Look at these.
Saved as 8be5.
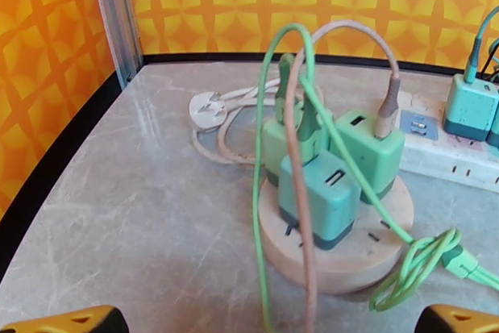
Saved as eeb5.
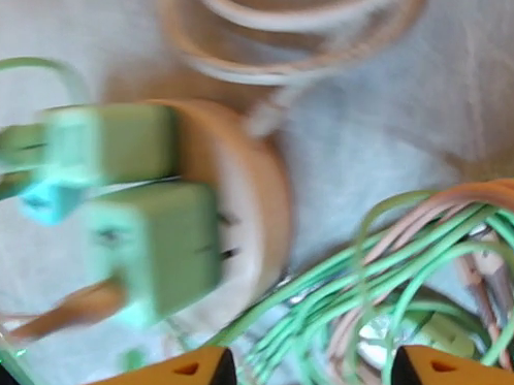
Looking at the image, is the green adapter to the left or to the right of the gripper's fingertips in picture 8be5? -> Right.
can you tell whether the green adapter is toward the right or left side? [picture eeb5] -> Left.
